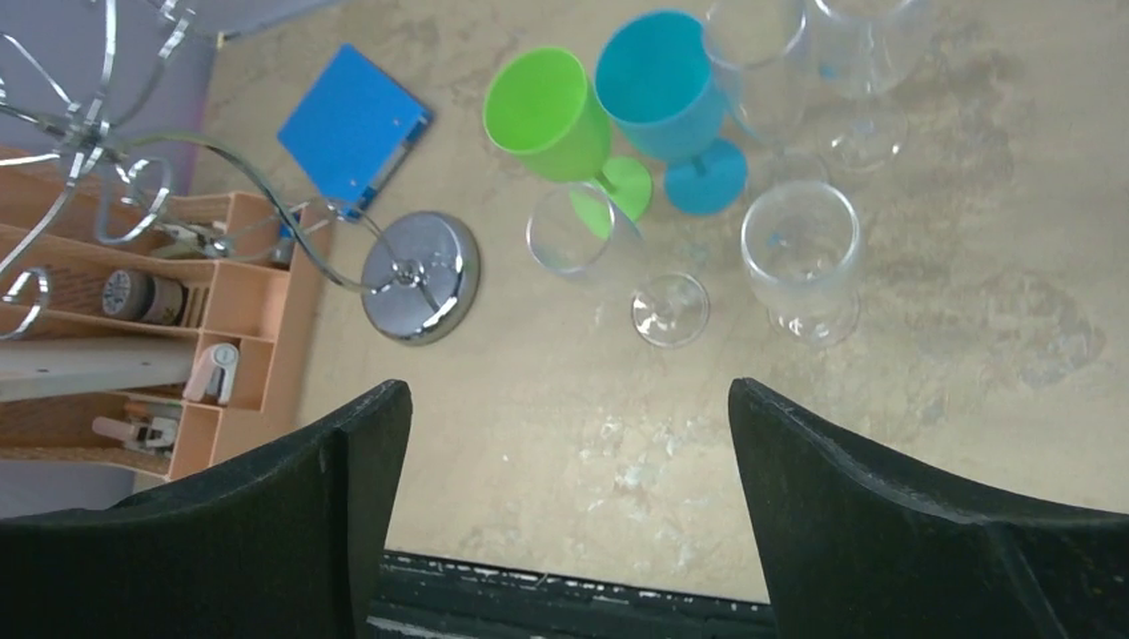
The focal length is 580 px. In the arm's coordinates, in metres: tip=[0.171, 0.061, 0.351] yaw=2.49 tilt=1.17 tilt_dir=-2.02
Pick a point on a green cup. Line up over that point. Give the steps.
Green cup: pixel (534, 113)
Where the gripper would land: (763, 440)
Gap right in the picture ≈ -0.129 m
Gap up in the picture ≈ 0.240 m
Picture right, in the arm's axes = (cos(yaw), sin(yaw)) = (cos(2.49), sin(2.49)) = (-0.795, 0.606)
Picture up, in the arm's axes = (-sin(yaw), cos(yaw)) = (-0.606, -0.795)
Move = gap right × picture right + gap up × picture up = -0.129 × (-0.795, 0.606) + 0.240 × (-0.606, -0.795) = (-0.043, -0.269) m
New position = tip + move = (0.171, 0.061) + (-0.043, -0.269) = (0.128, -0.208) m
Length of the move = √((-0.043)² + (-0.269)²) = 0.272 m
Already lined up (within 0.02 m)? 0.272 ≥ 0.02, so no
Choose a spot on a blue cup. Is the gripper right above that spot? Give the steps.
Blue cup: pixel (661, 96)
Where the gripper would land: (763, 440)
Gap right in the picture ≈ -0.040 m
Gap up in the picture ≈ 0.250 m
Picture right, in the arm's axes = (cos(yaw), sin(yaw)) = (cos(2.49), sin(2.49)) = (-0.795, 0.606)
Picture up, in the arm's axes = (-sin(yaw), cos(yaw)) = (-0.606, -0.795)
Move = gap right × picture right + gap up × picture up = -0.040 × (-0.795, 0.606) + 0.250 × (-0.606, -0.795) = (-0.120, -0.223) m
New position = tip + move = (0.171, 0.061) + (-0.120, -0.223) = (0.051, -0.162) m
Length of the move = √((-0.120)² + (-0.223)²) = 0.253 m
Lined up (within 0.02 m)? 0.253 ≥ 0.02, so no
